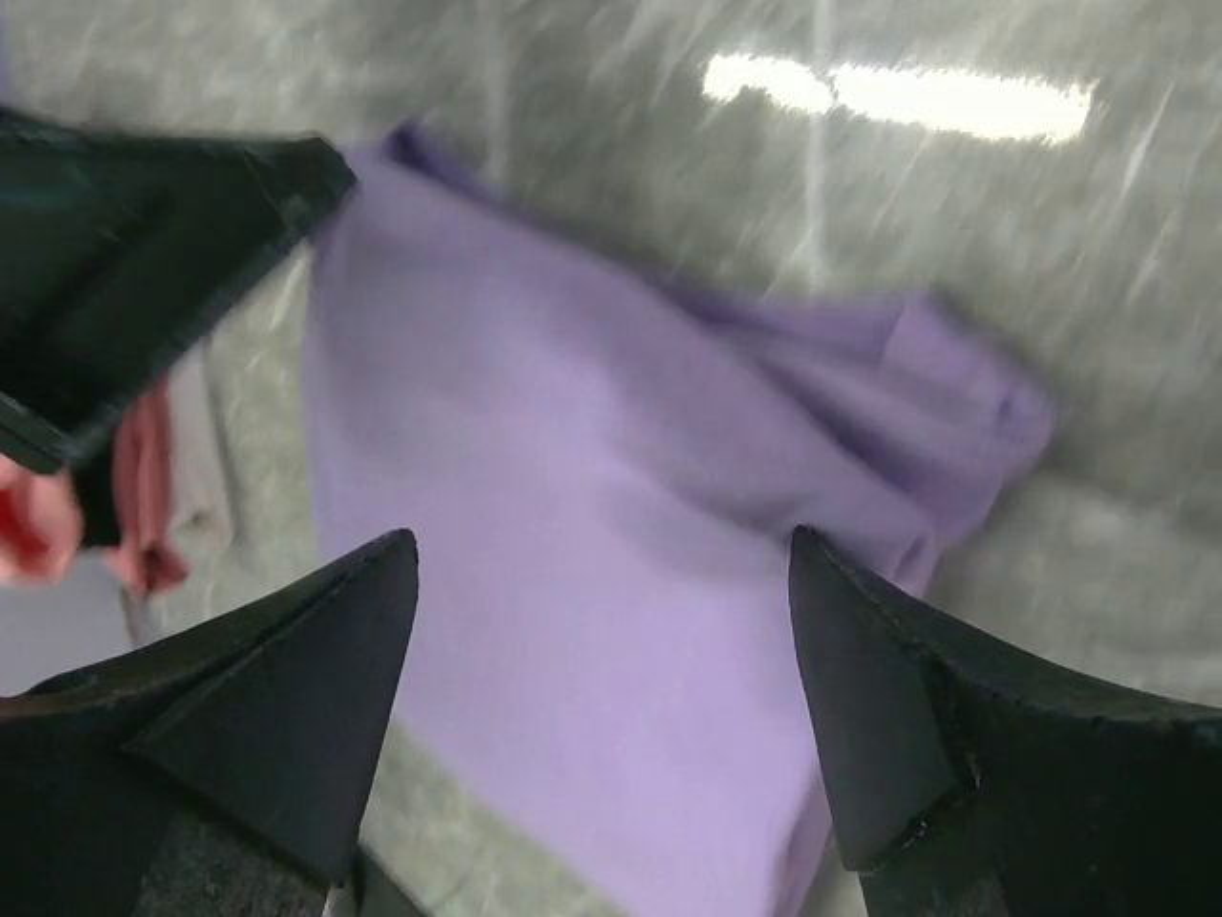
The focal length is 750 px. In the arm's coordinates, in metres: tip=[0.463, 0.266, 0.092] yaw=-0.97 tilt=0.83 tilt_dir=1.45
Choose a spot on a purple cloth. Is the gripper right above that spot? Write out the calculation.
Purple cloth: pixel (604, 444)
Where the gripper would land: (727, 477)
Gap right in the image ≈ -0.037 m
Gap up in the image ≈ 0.001 m
Image right, in the arm's axes = (cos(yaw), sin(yaw)) = (cos(-0.97), sin(-0.97)) = (0.565, -0.825)
Image up, in the arm's axes = (-sin(yaw), cos(yaw)) = (0.825, 0.565)
Move = gap right × image right + gap up × image up = -0.037 × (0.565, -0.825) + 0.001 × (0.825, 0.565) = (-0.020, 0.031) m
Target = tip + move = (0.463, 0.266) + (-0.020, 0.031) = (0.443, 0.297) m
Distance to move = √((-0.020)² + 0.031²) = 0.037 m
Lined up (within 0.02 m)? 0.037 ≥ 0.02, so no
